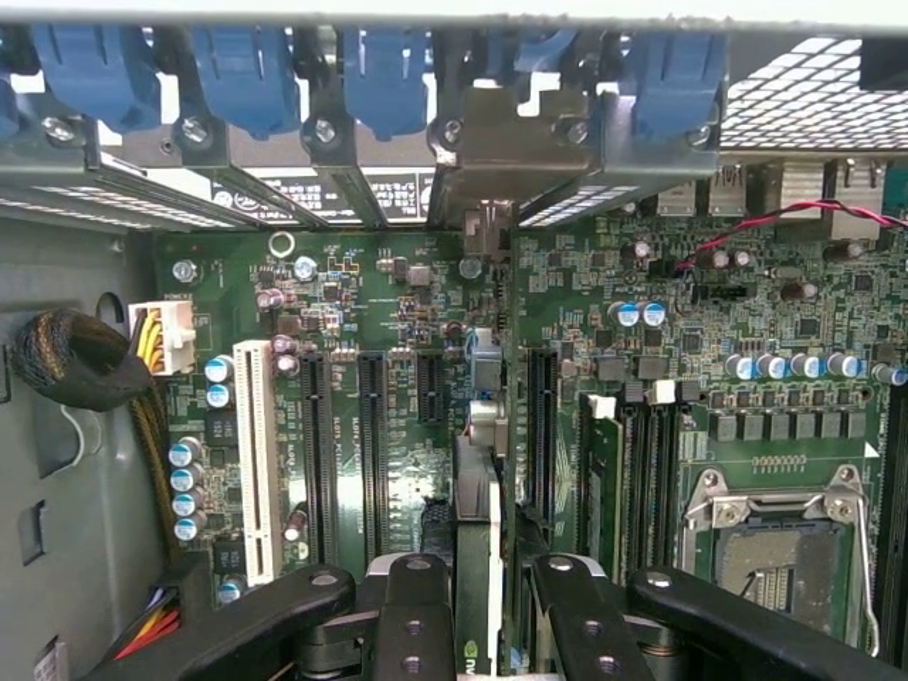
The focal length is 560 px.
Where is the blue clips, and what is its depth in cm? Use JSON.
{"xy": [383, 71], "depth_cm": 7.6}
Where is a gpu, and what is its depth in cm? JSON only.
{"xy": [477, 488], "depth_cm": 13.0}
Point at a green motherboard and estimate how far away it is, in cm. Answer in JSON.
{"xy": [383, 283], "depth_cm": 20.1}
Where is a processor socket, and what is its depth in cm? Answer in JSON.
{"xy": [773, 546], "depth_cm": 21.9}
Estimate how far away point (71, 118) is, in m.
0.085
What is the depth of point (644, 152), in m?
0.092
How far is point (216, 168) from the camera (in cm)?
9.2
